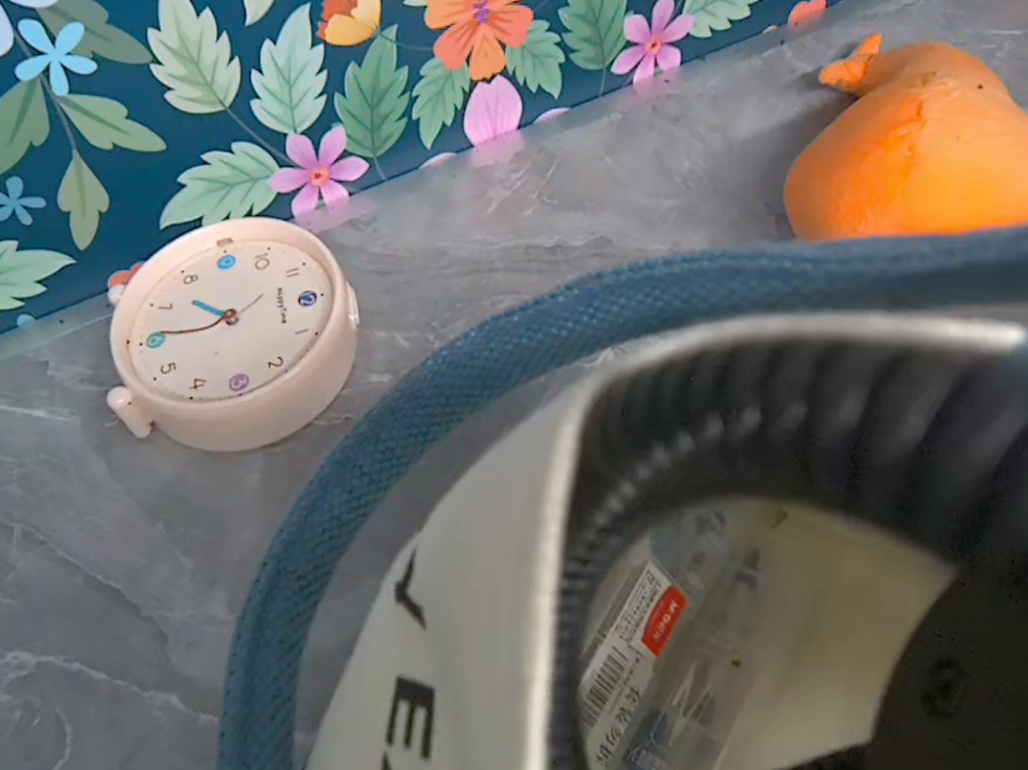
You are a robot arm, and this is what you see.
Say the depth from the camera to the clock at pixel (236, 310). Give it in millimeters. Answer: Along the camera's viewing axis, the clock at pixel (236, 310) is 454 millimeters out.
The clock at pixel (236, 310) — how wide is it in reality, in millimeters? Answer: Width-wise, the clock at pixel (236, 310) comes in at 131 millimeters.
